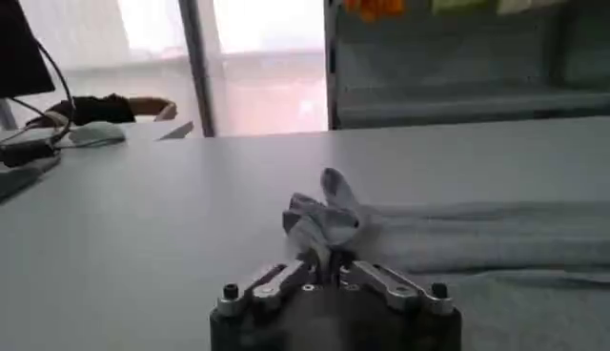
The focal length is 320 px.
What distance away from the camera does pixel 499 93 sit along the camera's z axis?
1122 mm

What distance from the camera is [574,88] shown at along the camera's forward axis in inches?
44.63

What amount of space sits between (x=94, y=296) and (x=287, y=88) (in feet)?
4.919

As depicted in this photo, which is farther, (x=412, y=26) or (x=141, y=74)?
(x=141, y=74)

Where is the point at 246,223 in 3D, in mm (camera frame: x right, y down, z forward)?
(-56, 41, 293)

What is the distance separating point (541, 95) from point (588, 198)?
0.977 metres

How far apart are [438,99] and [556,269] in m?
1.017

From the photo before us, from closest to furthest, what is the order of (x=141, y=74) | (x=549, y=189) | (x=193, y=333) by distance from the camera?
(x=193, y=333), (x=549, y=189), (x=141, y=74)

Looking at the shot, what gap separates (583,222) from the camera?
0.824 feet

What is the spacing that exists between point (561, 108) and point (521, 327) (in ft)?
3.829

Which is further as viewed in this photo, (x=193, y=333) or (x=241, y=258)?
(x=241, y=258)

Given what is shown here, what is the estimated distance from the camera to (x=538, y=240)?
0.229 meters

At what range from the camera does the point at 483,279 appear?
7.82 inches

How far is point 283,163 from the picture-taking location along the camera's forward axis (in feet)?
1.435

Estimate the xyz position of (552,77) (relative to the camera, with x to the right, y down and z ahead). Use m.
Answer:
(1.032, -0.426, 1.307)

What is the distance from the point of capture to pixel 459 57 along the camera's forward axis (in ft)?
4.347

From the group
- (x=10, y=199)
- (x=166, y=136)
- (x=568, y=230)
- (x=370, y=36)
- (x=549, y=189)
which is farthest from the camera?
(x=370, y=36)

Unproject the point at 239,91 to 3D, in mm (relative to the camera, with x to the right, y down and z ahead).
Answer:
(-350, -466, 1658)

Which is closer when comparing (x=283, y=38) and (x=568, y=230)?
(x=568, y=230)

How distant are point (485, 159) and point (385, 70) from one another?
1074 mm

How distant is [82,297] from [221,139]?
0.396 meters

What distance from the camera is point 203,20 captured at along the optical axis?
1559 mm

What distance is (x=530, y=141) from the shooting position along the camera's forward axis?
1.457ft
